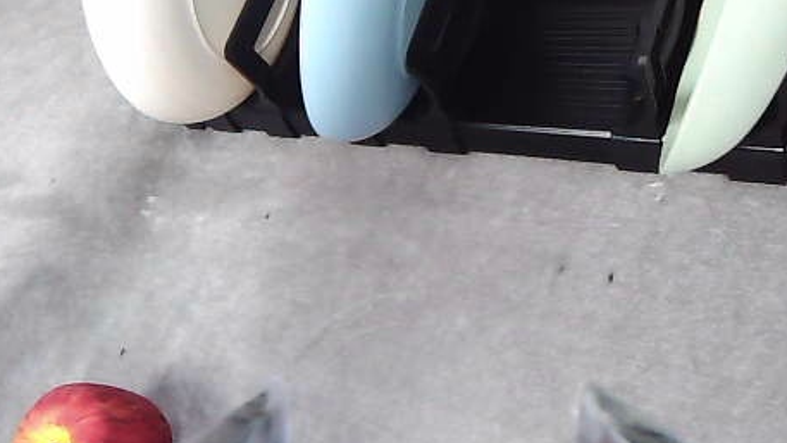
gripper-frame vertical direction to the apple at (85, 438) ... down
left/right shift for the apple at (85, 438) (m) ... left: 0.17
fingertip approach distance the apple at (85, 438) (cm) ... 21
